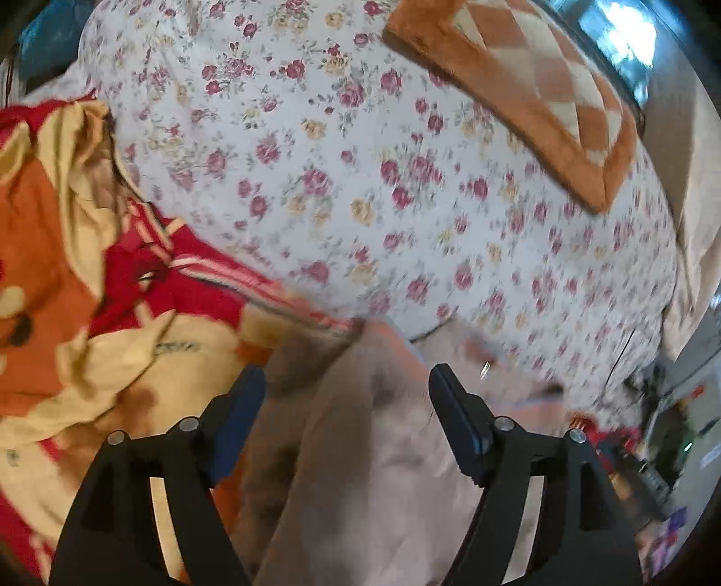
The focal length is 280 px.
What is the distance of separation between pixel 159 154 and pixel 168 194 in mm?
50

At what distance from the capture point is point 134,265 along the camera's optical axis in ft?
0.718

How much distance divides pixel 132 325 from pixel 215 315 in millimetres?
86

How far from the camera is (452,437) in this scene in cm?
8.2

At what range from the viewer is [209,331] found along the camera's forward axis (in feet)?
0.745

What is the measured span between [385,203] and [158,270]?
246 mm

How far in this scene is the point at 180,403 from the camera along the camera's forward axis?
0.567ft

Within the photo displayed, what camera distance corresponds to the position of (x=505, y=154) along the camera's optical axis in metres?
0.263

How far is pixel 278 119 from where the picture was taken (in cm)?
24.6

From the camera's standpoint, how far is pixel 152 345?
0.185m

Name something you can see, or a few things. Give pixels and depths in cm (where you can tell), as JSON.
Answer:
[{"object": "beige jacket", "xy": [370, 450]}, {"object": "orange checked cushion", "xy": [532, 94], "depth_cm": 20.7}, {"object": "floral bedsheet", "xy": [360, 157], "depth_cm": 26.3}]

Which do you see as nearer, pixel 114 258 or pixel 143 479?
pixel 143 479

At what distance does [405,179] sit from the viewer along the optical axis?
0.892ft

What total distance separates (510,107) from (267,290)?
351mm

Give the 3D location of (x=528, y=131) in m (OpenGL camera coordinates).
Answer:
(0.214, 0.191, -0.232)

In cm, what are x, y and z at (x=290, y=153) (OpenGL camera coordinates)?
(-5.8, 14.4, -25.5)

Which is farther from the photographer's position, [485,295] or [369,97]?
[485,295]
